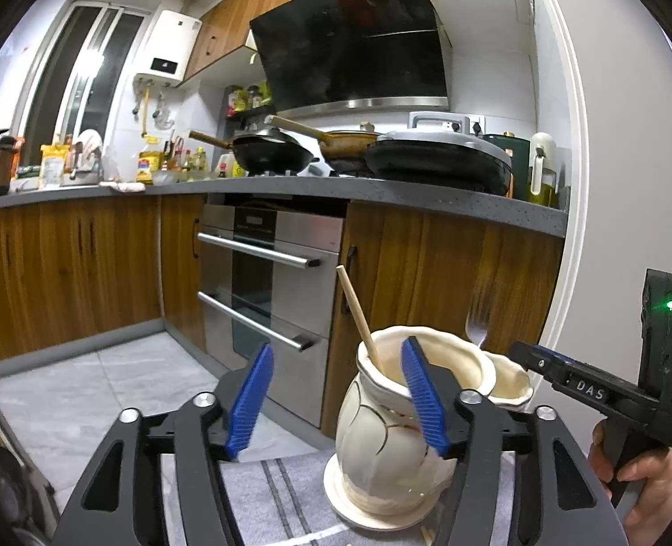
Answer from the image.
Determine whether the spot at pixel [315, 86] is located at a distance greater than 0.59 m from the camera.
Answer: yes
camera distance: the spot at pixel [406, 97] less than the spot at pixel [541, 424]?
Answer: no
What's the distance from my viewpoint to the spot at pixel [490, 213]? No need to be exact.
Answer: Approximately 0.39 m.
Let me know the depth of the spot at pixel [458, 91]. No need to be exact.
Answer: Roughly 0.84 m from the viewpoint.
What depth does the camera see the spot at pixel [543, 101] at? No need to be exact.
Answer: About 0.55 m from the camera.
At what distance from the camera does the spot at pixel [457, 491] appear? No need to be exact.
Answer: The spot at pixel [457, 491] sits about 0.05 m away.
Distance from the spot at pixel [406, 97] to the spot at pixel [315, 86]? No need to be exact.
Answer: That's roughly 0.44 m.
